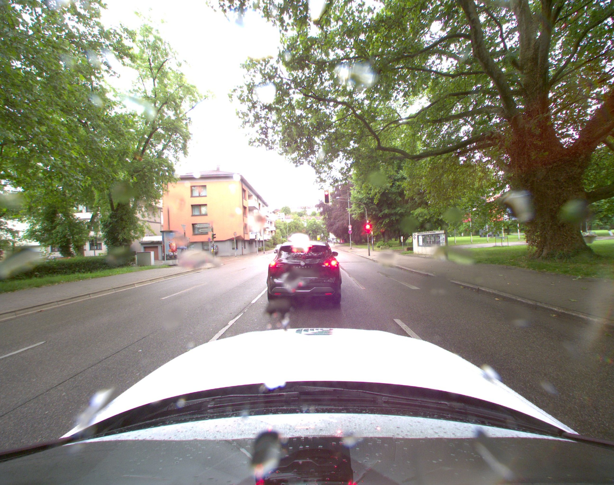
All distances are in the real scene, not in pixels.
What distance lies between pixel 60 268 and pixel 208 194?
2207 cm

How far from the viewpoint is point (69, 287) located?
372 inches

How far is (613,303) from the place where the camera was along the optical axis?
4561 mm

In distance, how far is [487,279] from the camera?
7.60 meters

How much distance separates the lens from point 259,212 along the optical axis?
49895 mm

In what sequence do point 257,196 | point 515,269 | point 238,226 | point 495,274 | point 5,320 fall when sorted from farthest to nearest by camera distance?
point 257,196
point 238,226
point 515,269
point 495,274
point 5,320

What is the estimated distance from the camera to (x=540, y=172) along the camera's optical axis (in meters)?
9.23

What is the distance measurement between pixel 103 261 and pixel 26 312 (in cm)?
1154

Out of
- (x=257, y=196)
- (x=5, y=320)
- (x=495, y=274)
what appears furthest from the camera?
(x=257, y=196)

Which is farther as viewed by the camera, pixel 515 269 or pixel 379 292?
pixel 515 269

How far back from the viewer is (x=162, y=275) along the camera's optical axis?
1259 cm

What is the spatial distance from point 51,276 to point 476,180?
100 ft

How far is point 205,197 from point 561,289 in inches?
1430

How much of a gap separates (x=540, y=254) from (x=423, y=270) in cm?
476

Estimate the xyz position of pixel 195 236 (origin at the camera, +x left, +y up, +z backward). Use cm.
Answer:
(1703, 72, -3367)

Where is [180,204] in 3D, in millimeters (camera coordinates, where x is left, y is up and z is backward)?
(19114, 5367, -33598)

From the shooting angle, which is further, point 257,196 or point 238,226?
point 257,196

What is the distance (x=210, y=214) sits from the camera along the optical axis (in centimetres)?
3380

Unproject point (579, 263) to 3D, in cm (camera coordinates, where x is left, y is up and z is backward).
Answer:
(-943, -79, -809)

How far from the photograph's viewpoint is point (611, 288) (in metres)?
5.53

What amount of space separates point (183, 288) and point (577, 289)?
39.4ft

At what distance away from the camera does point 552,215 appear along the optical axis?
9293 millimetres

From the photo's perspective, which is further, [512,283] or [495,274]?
[495,274]
